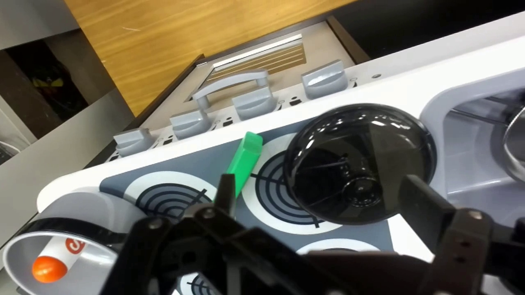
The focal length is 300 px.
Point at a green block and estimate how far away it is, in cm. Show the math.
Pixel: (247, 155)
Edges: (232, 159), (253, 169)
Size in the image = sqrt((253 - 232)^2 + (169 - 159)^2) = 23 px
True size: about 1.7 cm
Distance from the camera = focal length * true size / size in the image = 300 * 1.7 / 23 = 22.2 cm
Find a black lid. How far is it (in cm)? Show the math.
Pixel: (363, 146)
Edges: (284, 164), (435, 164)
Size in the image = 435 - 284 = 151 px
True size: about 11.9 cm
Distance from the camera = focal length * true size / size in the image = 300 * 11.9 / 151 = 23.6 cm
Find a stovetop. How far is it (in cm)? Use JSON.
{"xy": [172, 184], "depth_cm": 28.4}
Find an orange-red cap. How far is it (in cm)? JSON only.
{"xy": [50, 268], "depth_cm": 27.2}
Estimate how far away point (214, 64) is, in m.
0.618
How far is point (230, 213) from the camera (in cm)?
12.5
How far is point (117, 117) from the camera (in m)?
0.924
